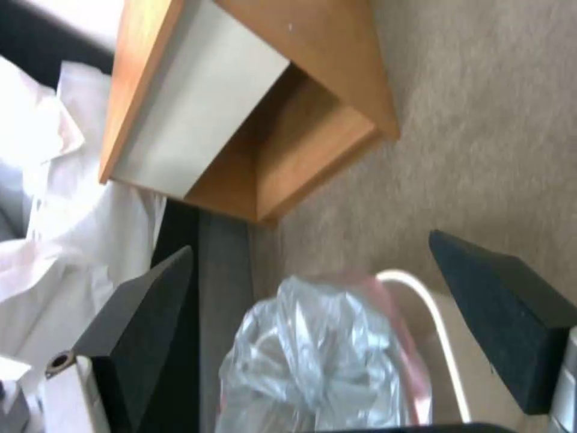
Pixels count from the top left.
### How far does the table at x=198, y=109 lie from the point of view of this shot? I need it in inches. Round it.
Depth: 18 in.

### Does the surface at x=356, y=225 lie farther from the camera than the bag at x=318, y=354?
yep

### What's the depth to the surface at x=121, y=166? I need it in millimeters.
It's 522 mm away.

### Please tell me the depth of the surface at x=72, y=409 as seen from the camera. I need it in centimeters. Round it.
About 6 cm.

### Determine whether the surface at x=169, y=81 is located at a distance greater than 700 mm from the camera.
nope

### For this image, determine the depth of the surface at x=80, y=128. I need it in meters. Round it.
That's 0.61 m.

